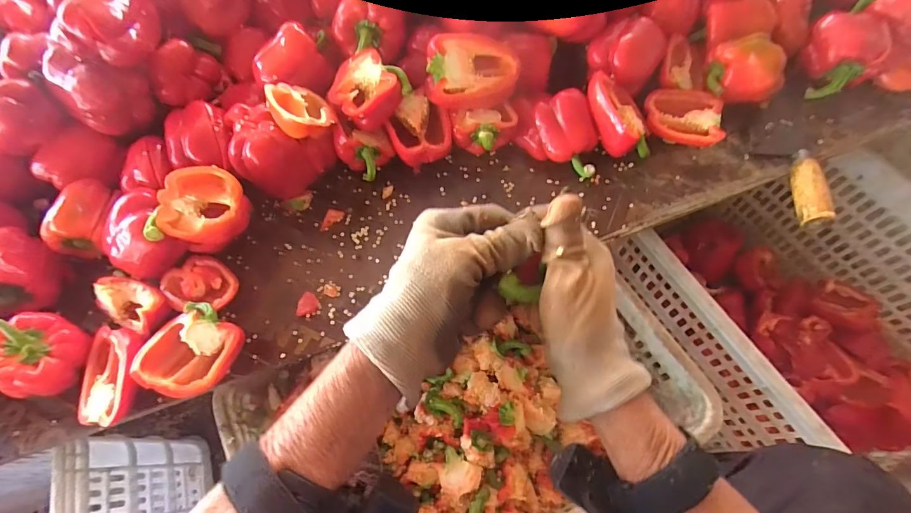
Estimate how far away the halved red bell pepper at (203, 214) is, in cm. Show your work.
Edge pixels: (156, 209), (251, 209)
Actual size ≈ 10.6 cm
Size in the image = 251 - 156 = 95 px
Focal length ≈ 420 px
Depth = focal length × actual size / size in the image = 420 × 10.6 / 95 = 46.9 cm
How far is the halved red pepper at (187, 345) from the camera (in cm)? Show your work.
Edge pixels: (141, 386), (216, 311)
Actual size ≈ 11.0 cm
Size in the image = √((216 - 141)² + (386 - 311)²) = 106 px
Depth = focal length × actual size / size in the image = 420 × 11.0 / 106 = 43.6 cm
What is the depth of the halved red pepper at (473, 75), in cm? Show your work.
Edge pixels: (426, 71), (520, 71)
Actual size ≈ 11.6 cm
Size in the image = 520 - 426 = 94 px
Depth = focal length × actual size / size in the image = 420 × 11.6 / 94 = 51.8 cm
